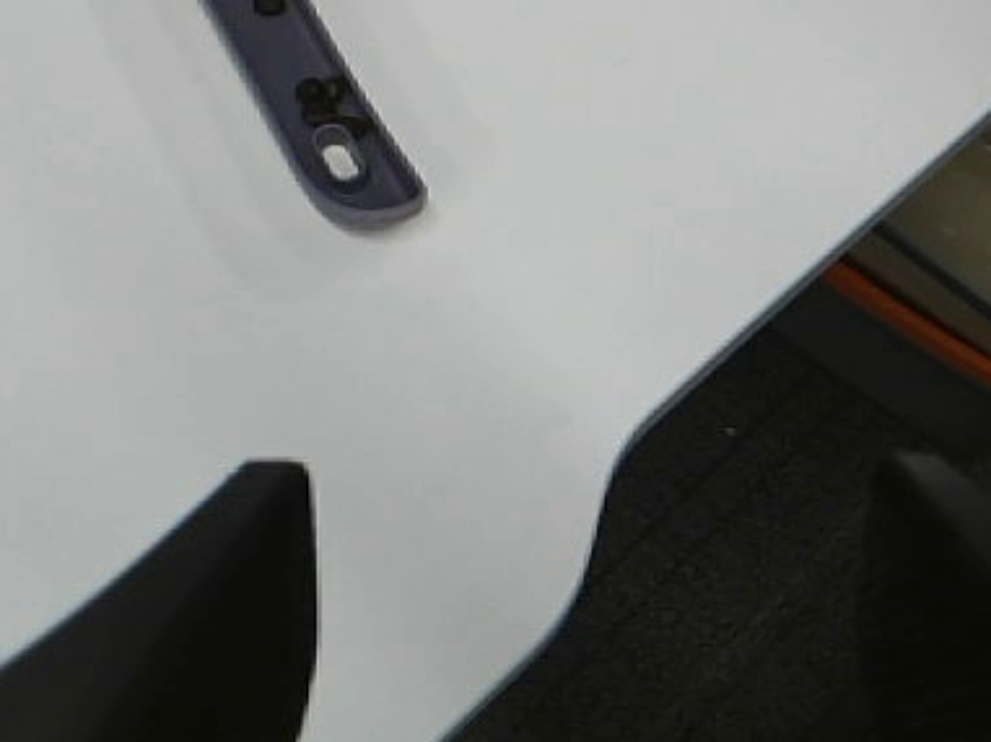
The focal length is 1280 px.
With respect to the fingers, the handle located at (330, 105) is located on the left.
